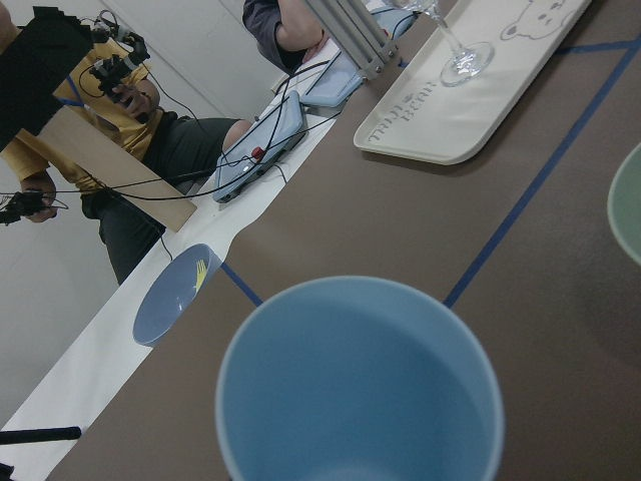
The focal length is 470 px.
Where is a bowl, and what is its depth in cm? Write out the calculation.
Position in the image: (181, 280)
Opposite edges: (134, 339), (208, 247)
Span in pixels = √((208 - 134)² + (339 - 247)²) = 118 px
Real span ≈ 19.4 cm
Distance = focal length × real span / span in pixels = 470 × 19.4 / 118 = 77.3 cm
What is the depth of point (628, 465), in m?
0.24
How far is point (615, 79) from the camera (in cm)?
39.9
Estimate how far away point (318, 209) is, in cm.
60.4
